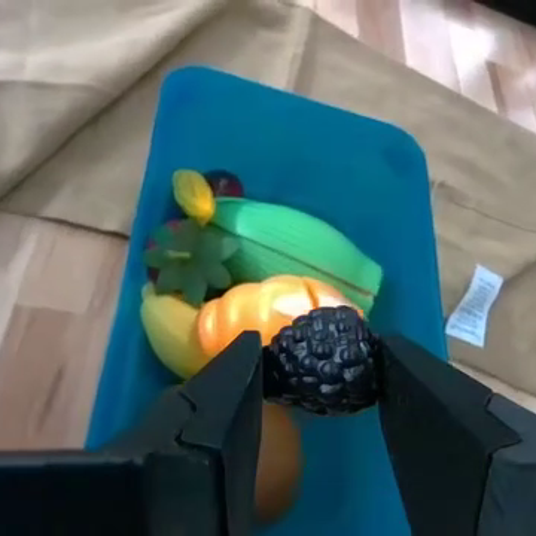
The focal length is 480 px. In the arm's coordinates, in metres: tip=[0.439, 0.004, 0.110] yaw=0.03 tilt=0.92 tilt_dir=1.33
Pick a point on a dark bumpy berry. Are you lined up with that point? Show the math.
Dark bumpy berry: at (320, 355)
Where the gripper would land if lowered straight down: (327, 356)
Gap right in the image: about -0.005 m
Gap up in the image: about -0.003 m
Image right, in the arm's axes = (cos(yaw), sin(yaw)) = (cos(0.03), sin(0.03)) = (1.000, 0.030)
Image up, in the arm's axes = (-sin(yaw), cos(yaw)) = (-0.030, 1.000)
Move = gap right * image right + gap up * image up = -0.005 * (1.000, 0.030) + (-0.003) * (-0.030, 1.000) = (-0.005, -0.003) m
New position = tip + move = (0.439, 0.004) + (-0.005, -0.003) = (0.434, 0.001) m
Distance to move = sqrt((-0.005)^2 + (-0.003)^2) = 0.006 m
Lined up (within 0.02 m)? 0.006 < 0.02, so yes
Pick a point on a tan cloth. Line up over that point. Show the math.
Tan cloth: at (27, 142)
Where the gripper would land if lowered straight down: (327, 356)
Gap right in the image: about -0.104 m
Gap up in the image: about 0.129 m
Image right, in the arm's axes = (cos(yaw), sin(yaw)) = (cos(0.03), sin(0.03)) = (1.000, 0.030)
Image up, in the arm's axes = (-sin(yaw), cos(yaw)) = (-0.030, 1.000)
Move = gap right * image right + gap up * image up = -0.104 * (1.000, 0.030) + 0.129 * (-0.030, 1.000) = (-0.108, 0.126) m
New position = tip + move = (0.439, 0.004) + (-0.108, 0.126) = (0.331, 0.130) m
Distance to move = sqrt((-0.108)^2 + 0.126^2) = 0.166 m
Lined up already (within 0.02 m)? 0.166 >= 0.02, so no
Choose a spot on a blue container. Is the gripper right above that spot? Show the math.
Blue container: at (320, 161)
Where the gripper would land if lowered straight down: (327, 356)
Gap right in the image: about 0.035 m
Gap up in the image: about 0.134 m
Image right, in the arm's axes = (cos(yaw), sin(yaw)) = (cos(0.03), sin(0.03)) = (1.000, 0.030)
Image up, in the arm's axes = (-sin(yaw), cos(yaw)) = (-0.030, 1.000)
Move = gap right * image right + gap up * image up = 0.035 * (1.000, 0.030) + 0.134 * (-0.030, 1.000) = (0.031, 0.135) m
New position = tip + move = (0.439, 0.004) + (0.031, 0.135) = (0.470, 0.139) m
Distance to move = sqrt(0.031^2 + 0.135^2) = 0.139 m
Lined up (within 0.02 m)? 0.139 >= 0.02, so no
